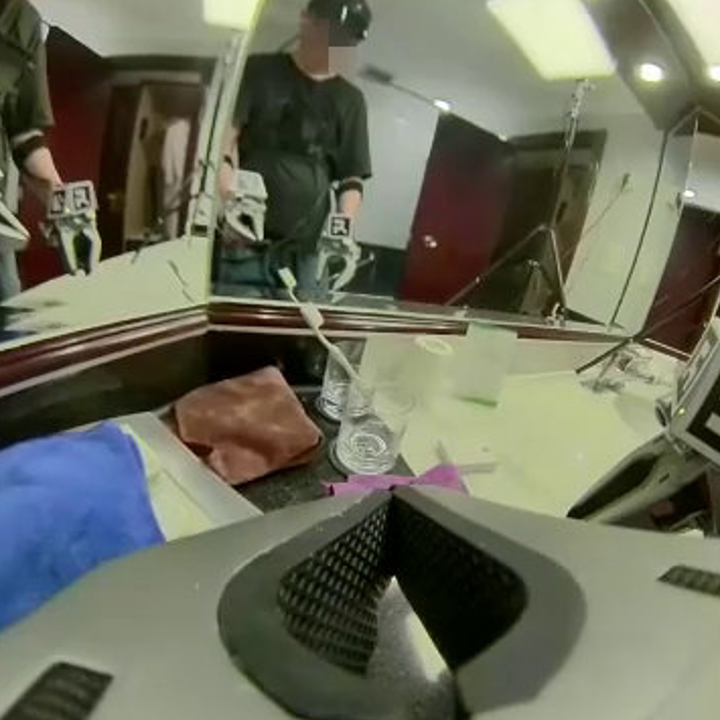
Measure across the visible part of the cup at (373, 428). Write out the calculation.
Actual span: about 7.4 cm
Endpoints: (341, 421), (402, 436)
Span in pixels = sqrt((402 - 341)^2 + (436 - 421)^2) = 63 px
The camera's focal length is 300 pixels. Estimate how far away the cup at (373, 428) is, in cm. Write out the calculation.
Distance from the camera = focal length * actual span / span in pixels = 300 * 7.4 / 63 = 35.2 cm
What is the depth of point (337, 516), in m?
0.08
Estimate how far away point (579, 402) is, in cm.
65.2
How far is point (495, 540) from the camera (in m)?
0.06
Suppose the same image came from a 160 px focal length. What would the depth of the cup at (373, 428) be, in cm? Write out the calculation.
Distance from the camera = focal length * actual span / span in pixels = 160 * 7.4 / 63 = 18.8 cm
